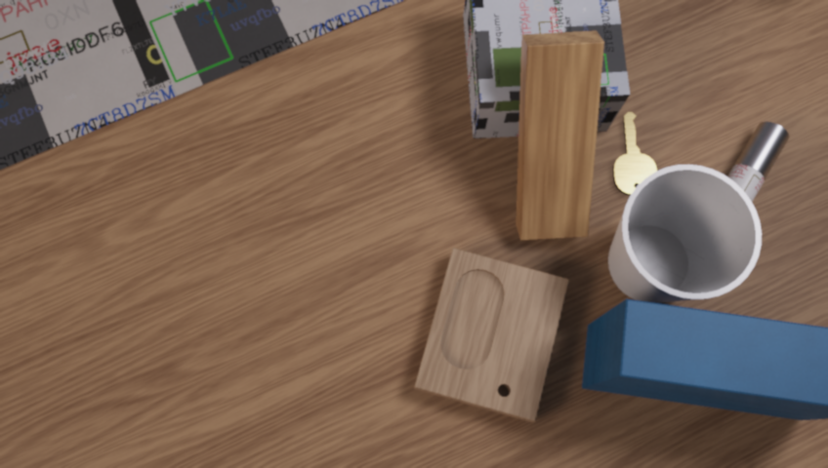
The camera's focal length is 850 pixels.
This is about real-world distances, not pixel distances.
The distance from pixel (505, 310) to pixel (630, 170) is 13cm.
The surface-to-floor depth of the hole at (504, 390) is 1cm.
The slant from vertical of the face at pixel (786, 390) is 90 deg.
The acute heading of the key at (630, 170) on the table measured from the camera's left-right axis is 89 deg.
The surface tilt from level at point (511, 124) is 90 deg.
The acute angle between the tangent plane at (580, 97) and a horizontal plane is 46 deg.
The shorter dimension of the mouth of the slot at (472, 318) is 3cm.
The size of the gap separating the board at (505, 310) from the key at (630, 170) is 7cm.
